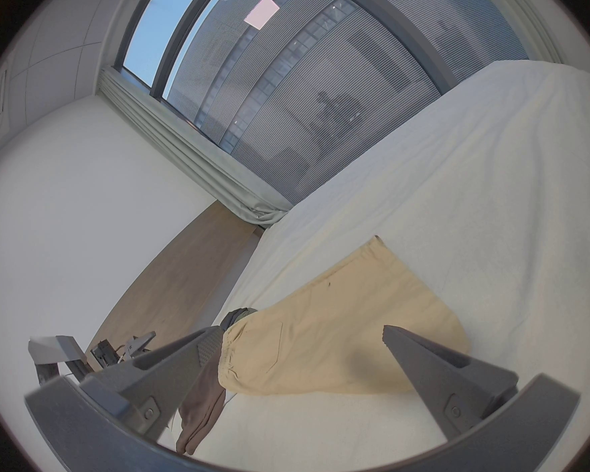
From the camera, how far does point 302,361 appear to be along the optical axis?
8.93 inches

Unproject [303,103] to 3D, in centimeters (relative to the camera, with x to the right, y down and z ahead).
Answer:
(4.5, -82.5, 92.7)

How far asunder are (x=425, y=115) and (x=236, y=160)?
1156mm

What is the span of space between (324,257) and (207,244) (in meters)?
0.916

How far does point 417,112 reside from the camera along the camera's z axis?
767 millimetres

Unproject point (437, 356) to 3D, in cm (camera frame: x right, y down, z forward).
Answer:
(5.1, 4.3, 4.2)

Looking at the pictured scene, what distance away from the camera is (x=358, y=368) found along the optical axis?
0.547 feet

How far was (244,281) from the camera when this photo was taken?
2.883 feet

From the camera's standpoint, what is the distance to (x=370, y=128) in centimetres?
92.1

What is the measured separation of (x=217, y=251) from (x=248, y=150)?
76.0 cm

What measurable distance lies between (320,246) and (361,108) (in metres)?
0.927

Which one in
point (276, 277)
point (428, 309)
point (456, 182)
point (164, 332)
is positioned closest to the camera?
point (428, 309)

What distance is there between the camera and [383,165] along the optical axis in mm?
545

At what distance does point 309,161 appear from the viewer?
1.153 meters

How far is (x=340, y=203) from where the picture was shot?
62.4cm

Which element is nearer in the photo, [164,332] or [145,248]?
[164,332]

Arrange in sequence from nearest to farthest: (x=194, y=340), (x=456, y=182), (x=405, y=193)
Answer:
(x=194, y=340) < (x=456, y=182) < (x=405, y=193)

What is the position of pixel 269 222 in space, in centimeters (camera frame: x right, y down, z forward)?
(-19.0, -10.2, 129.8)

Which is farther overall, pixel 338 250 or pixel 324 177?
pixel 324 177

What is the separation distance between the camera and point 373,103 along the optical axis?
82.3cm

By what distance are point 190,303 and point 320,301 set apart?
0.854 meters

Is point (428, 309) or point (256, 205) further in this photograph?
point (256, 205)

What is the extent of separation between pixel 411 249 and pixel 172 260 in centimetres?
112.7
